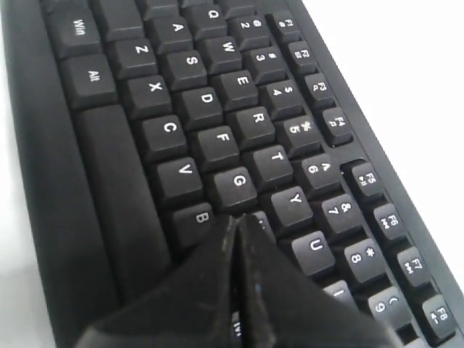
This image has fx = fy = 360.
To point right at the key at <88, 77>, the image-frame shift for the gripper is up.
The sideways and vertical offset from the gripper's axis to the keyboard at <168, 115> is 1.0 in left and 1.6 in up.
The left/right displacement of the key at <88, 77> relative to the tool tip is 2.2 in left.
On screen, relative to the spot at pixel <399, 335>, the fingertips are higher.
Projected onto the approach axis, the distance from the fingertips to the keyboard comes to 1.6 in.
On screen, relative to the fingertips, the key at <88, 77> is higher.
